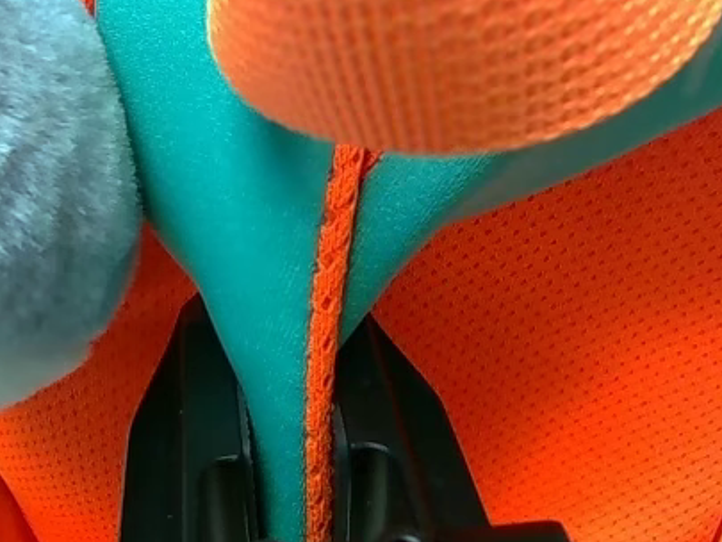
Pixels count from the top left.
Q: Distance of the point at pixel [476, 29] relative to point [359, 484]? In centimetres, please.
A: 4.9 cm
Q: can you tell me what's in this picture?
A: it's a close-up of smooth teal material with an orange woven trim running down it, in front of orange mesh fabric, with black gripper parts at the bottom.
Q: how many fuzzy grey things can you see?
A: just one
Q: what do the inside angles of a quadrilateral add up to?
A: they add up to 360 degrees.
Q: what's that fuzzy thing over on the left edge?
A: something soft, grey and plush
